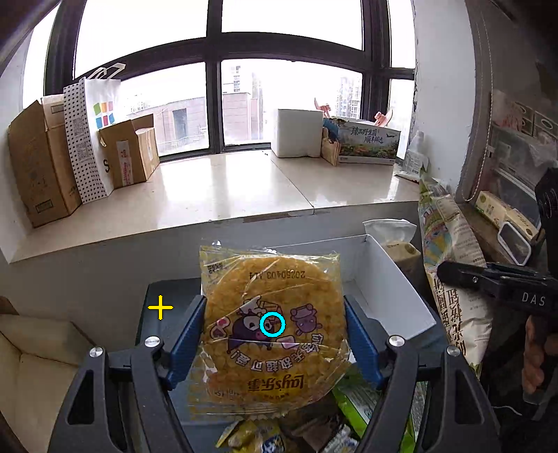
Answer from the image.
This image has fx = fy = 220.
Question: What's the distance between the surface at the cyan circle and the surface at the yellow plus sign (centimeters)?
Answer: 36.9 centimetres

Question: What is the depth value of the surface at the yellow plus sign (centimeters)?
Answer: 37.0 centimetres

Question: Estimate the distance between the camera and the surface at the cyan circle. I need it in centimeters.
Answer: 9.5 centimetres

